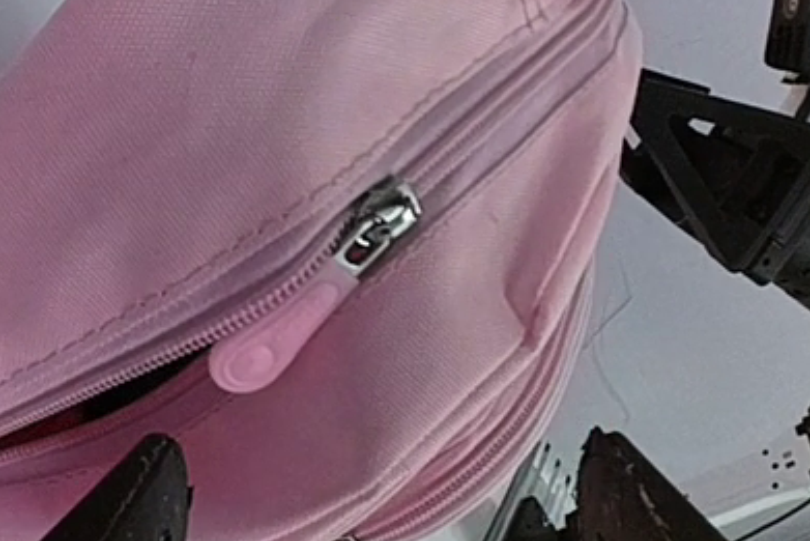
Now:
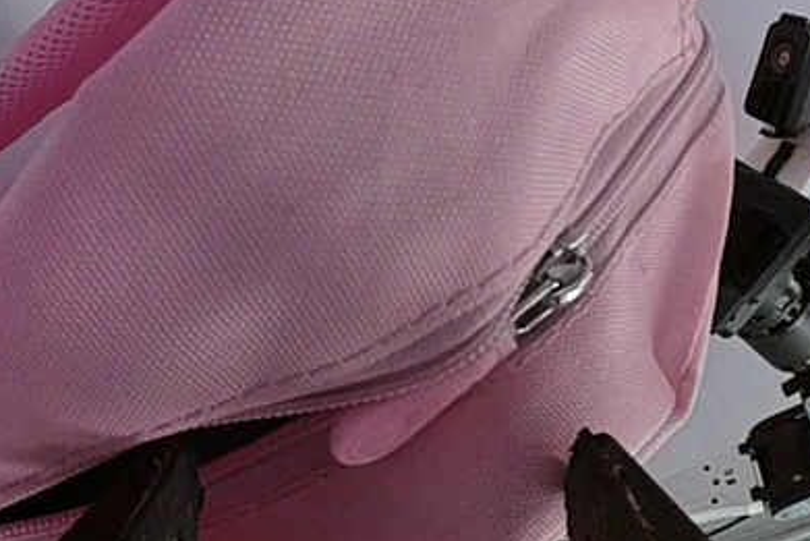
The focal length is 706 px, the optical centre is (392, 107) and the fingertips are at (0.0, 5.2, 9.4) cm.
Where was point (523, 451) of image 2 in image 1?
[371, 374]
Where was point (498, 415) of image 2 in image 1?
[345, 343]
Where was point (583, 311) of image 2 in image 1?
[417, 251]
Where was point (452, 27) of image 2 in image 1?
[242, 19]
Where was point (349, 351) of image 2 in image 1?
[185, 271]
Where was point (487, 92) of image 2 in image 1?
[275, 64]
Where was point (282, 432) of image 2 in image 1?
[191, 368]
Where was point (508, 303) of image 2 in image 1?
[321, 235]
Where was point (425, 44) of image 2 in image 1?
[218, 34]
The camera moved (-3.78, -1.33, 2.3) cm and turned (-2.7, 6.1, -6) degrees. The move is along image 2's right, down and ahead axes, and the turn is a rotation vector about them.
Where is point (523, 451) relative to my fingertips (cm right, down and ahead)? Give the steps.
Match in image 1: (371, 374)
Lens distortion: large, but it mostly cancels out here
With the camera's turn undone = (371, 374) rotated by (2.7, -6.1, 6) degrees = (270, 332)
Disparity in x = 270 − 523 = -253 px
Pixels from centre = 270 − 392 = -122 px
Depth = (focal length × move right − pixels from centre × move ahead) ÷ disparity = (706 × (-3.78) − (-122) × 2.3) ÷ (-253) = (-2668.68 − (-280.6)) ÷ (-253) = -2388.08 ÷ (-253) = 9.4 cm
Right of the camera ≈ 1.9 cm
Down from the camera ≈ 5.1 cm
Offset = (right, down, depth) − fingertips = (1.9, 5.1, 9.4) − (0.0, 5.2, 9.4) = (1.9, -0.1, 0.0) cm
Between the fingers? yes
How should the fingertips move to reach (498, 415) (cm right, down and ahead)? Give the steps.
Match in image 1: (345, 343)
Lens distortion: large, but it mostly cancels out here
With the camera's turn undone = (345, 343) rotated by (2.7, -6.1, 6) degrees = (247, 300)
Disparity in x = 247 − 498 = -251 px
Pixels from centre = 247 − 392 = -145 px
Depth = (focal length × move right − pixels from centre × move ahead) ÷ disparity = (706 × (-3.78) − (-145) × 2.3) ÷ (-251) = (-2668.68 − (-333.5)) ÷ (-251) = -2335.18 ÷ (-251) = 9.3 cm
Right of the camera ≈ 1.5 cm
Down from the camera ≈ 4.4 cm
Offset = (right, down, depth) − fingertips = (1.5, 4.4, 9.3) − (0.0, 5.2, 9.4) = (1.5, -0.8, -0.1) cm
Between the fingers? yes
